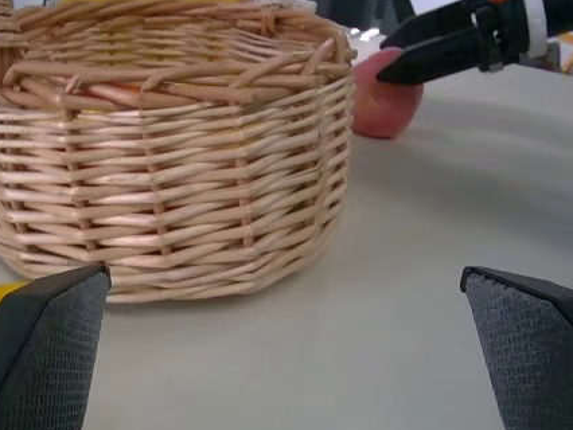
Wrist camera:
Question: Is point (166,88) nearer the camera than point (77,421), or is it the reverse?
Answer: Point (77,421)

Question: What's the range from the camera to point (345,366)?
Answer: 0.218 meters

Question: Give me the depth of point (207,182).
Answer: 0.208 meters

